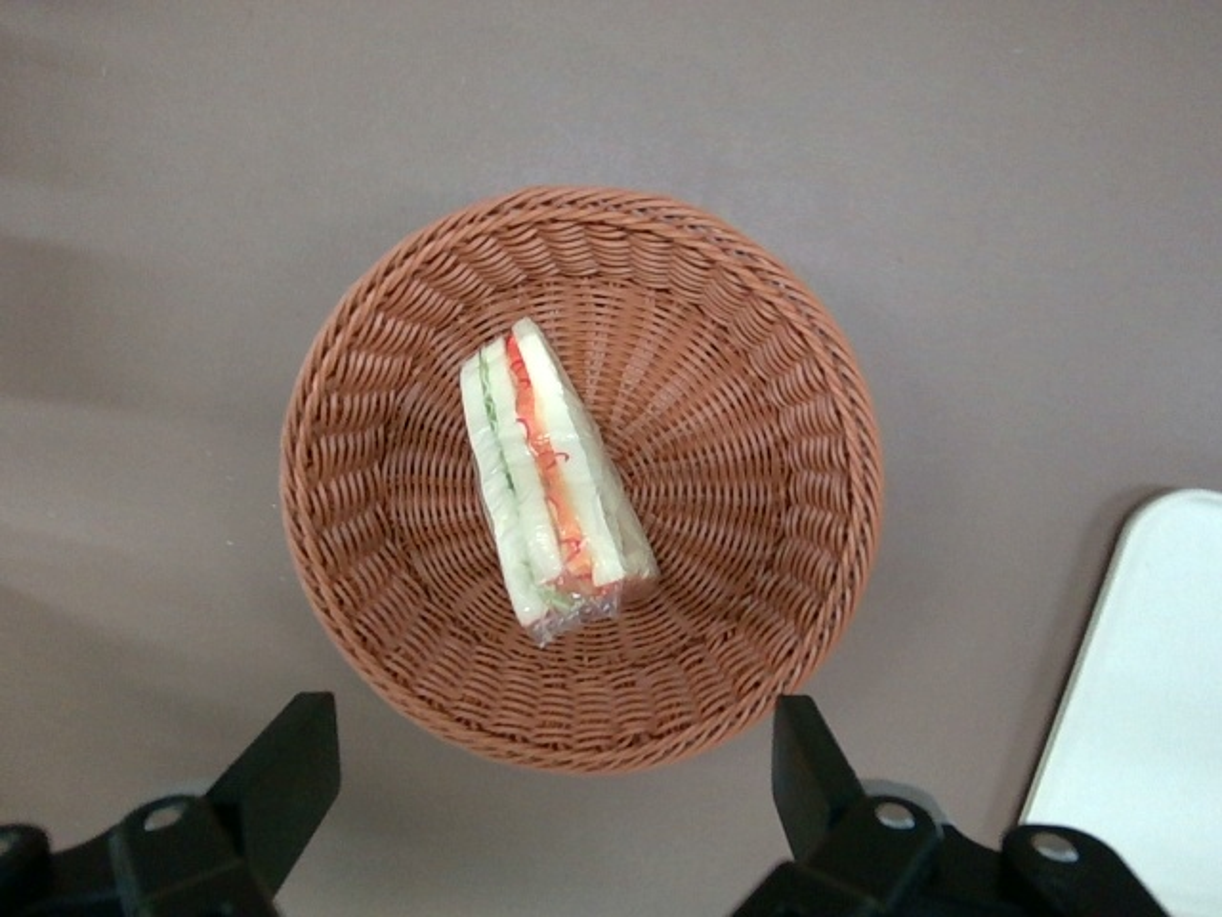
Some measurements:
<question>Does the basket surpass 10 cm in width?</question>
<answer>yes</answer>
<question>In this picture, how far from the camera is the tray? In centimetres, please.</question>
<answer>42.9 cm</answer>
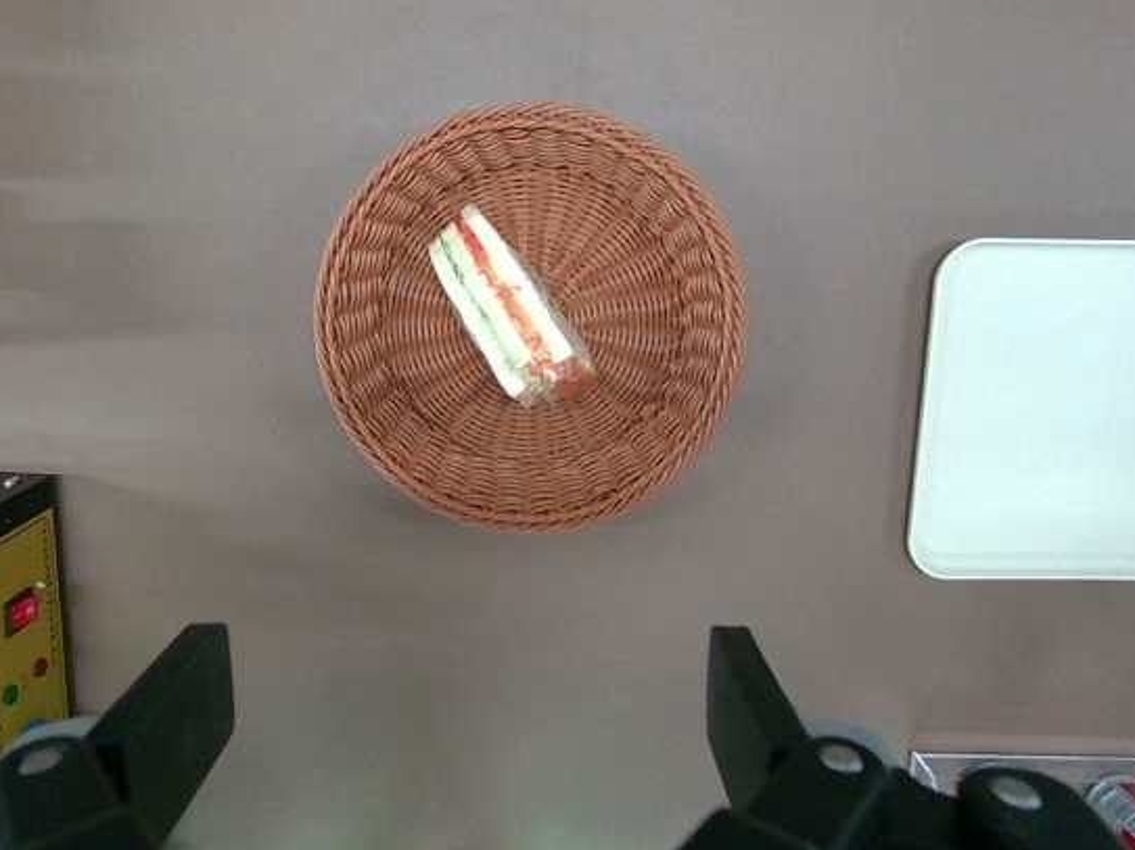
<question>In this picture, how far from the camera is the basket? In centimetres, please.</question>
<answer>58.7 cm</answer>
